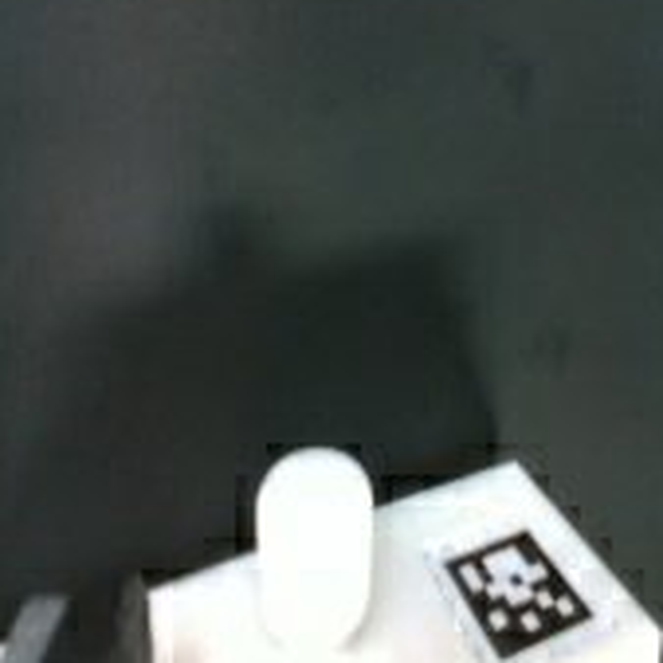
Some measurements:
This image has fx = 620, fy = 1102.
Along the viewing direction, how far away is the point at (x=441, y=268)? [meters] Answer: The camera is 0.13 m from the point at (x=441, y=268).
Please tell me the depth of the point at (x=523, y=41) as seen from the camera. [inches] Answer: 5 in.
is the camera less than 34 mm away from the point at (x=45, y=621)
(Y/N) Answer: N.
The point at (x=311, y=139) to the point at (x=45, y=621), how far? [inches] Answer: Straight line: 3 in.
